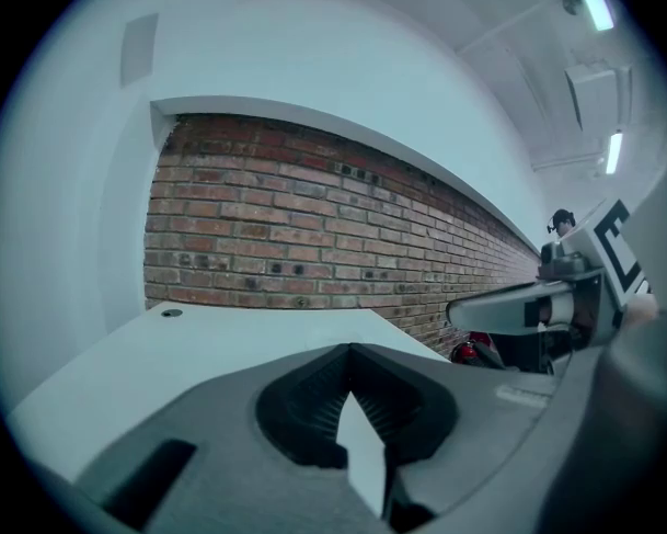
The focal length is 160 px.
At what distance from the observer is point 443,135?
58.0 cm

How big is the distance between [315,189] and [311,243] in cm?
20.7

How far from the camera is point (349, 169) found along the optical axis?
0.615 meters

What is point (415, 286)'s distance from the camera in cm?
78.4

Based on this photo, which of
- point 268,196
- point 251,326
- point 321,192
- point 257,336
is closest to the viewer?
point 257,336

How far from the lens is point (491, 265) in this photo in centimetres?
108.6

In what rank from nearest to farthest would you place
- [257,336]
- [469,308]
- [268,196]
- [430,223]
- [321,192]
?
[469,308], [257,336], [268,196], [321,192], [430,223]

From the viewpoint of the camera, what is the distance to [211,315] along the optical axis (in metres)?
0.441

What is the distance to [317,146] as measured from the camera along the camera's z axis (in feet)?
1.846

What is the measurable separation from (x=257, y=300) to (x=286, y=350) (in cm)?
26.8

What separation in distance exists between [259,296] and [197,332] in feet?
0.789

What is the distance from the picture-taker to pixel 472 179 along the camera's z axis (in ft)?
2.236

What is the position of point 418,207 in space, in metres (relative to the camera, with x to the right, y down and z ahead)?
(0.428, -0.300, 0.747)

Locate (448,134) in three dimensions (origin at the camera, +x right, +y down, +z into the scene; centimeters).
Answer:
(57.3, -67.7, 59.2)

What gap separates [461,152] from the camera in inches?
24.96

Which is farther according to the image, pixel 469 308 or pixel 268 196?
pixel 268 196

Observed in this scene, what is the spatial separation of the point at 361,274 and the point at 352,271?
0.048 meters

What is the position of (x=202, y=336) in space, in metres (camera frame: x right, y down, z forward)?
(-0.319, 0.166, 0.327)

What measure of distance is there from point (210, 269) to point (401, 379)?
2.049ft

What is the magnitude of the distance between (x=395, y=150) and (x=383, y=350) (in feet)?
2.460

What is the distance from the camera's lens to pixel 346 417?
0.191 meters

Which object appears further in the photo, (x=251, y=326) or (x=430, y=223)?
(x=430, y=223)
